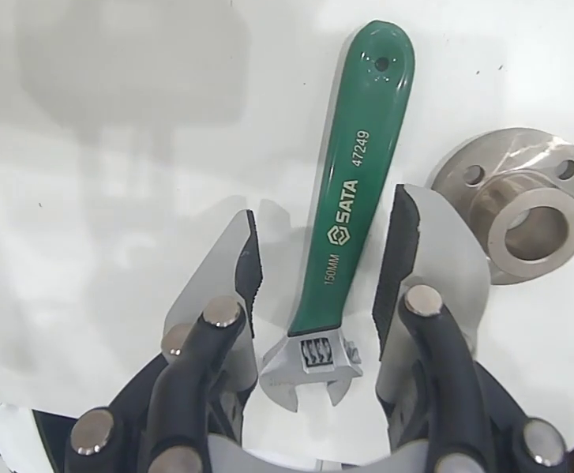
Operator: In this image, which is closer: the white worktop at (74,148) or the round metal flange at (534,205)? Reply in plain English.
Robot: In the depth comparison of the white worktop at (74,148) and the round metal flange at (534,205), the closer one is the round metal flange.
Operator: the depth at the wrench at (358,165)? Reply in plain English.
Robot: Looking through the camera, the wrench at (358,165) is about 12.1 centimeters away.
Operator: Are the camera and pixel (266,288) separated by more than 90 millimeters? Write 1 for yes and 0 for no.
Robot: 1
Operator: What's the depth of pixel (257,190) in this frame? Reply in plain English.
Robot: The distance between the lens and pixel (257,190) is 13.8 centimeters.
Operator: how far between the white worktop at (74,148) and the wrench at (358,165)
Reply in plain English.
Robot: The 3D distance between the white worktop at (74,148) and the wrench at (358,165) comes to 10.1 centimeters.
